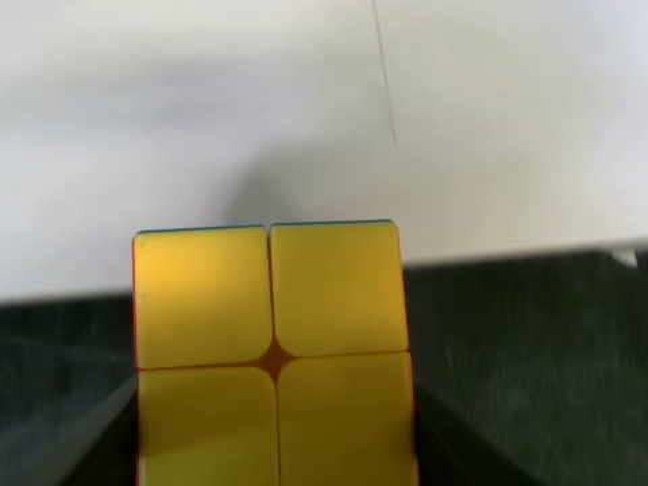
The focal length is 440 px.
What distance is the point at <505, 388> from the camera at? (in cm) 27.7 cm
please estimate depth for the point at <481, 408>
(in cm) 27.0 cm
Which is the closer of the two, the point at <250, 455> or the point at <46, 319>? the point at <250, 455>
Need to know the nearer one: the point at <105, 354> or the point at <524, 292>. the point at <105, 354>
Estimate the camera's range to the point at <613, 336>. (in cm) 30.3 cm
I need the actual distance from the point at <481, 408> to the point at <524, 292>, not the on-screen one. (in cm) 7.9 cm
